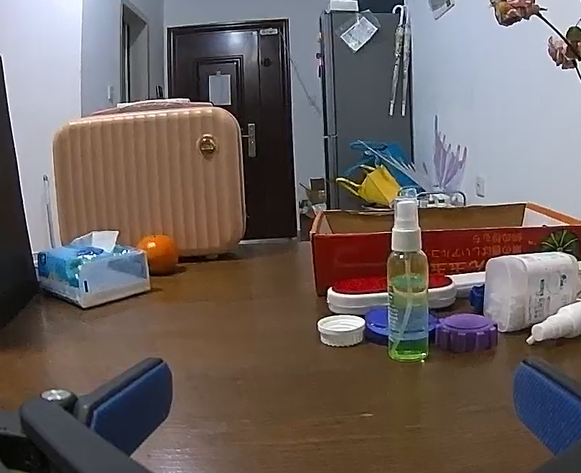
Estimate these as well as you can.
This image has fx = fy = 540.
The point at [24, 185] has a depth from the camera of 2.91 meters.
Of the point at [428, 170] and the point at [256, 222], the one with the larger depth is the point at [256, 222].
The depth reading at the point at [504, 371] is 0.37 meters.
